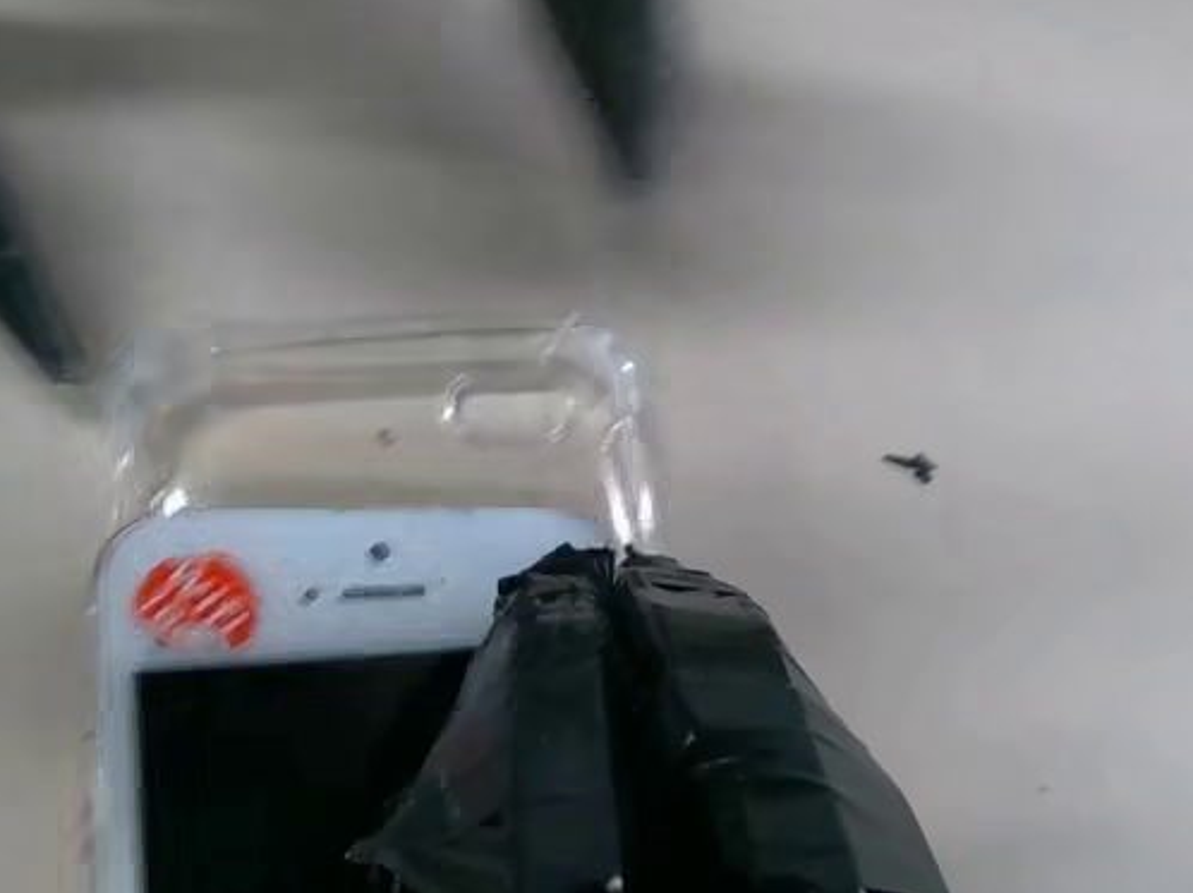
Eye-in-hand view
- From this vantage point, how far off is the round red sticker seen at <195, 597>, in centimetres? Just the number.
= 8.7
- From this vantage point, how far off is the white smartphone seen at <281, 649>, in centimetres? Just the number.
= 8.9
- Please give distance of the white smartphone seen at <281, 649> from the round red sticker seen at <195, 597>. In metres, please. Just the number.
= 0.009
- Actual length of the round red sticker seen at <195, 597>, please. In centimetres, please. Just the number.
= 1.1
